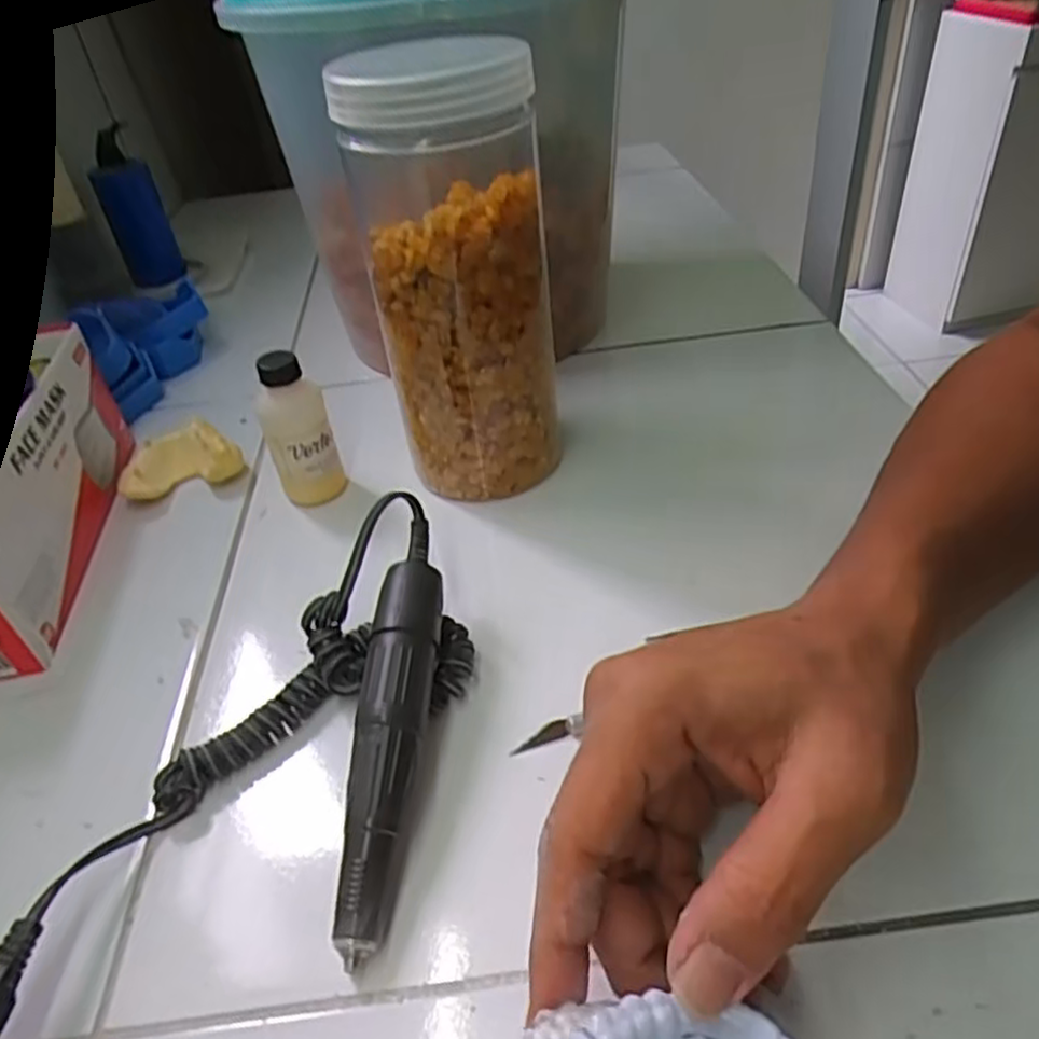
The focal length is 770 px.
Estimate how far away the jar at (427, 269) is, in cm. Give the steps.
Edges: (427, 39), (460, 502)
Real size ≈ 23.6 cm
Size in the image = √((460 - 427)² + (502 - 39)²) = 464 px
Depth = focal length · real size / size in the image = 770 · 23.6 / 464 = 39.2 cm
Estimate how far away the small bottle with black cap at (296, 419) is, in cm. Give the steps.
Edges: (273, 350), (319, 505)
Real size ≈ 8.9 cm
Size in the image = √((319 - 273)² + (505 - 350)²) = 162 px
Depth = focal length · real size / size in the image = 770 · 8.9 / 162 = 42.3 cm
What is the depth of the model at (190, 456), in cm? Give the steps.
Edges: (118, 481), (242, 452)
Real size ≈ 7.8 cm
Size in the image = √((242 - 118)² + (481 - 452)²) = 127 px
Depth = focal length · real size / size in the image = 770 · 7.8 / 127 = 47.3 cm
